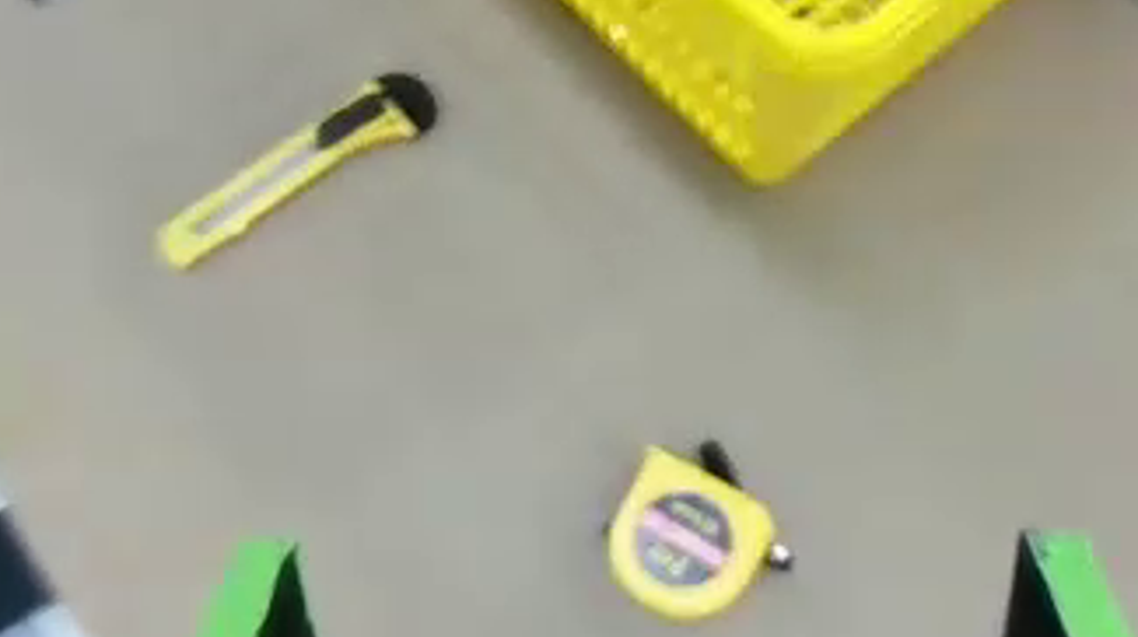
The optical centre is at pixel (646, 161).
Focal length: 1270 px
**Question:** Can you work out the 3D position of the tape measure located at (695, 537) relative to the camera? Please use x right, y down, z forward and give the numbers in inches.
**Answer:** 0.8, 5.8, 19.3

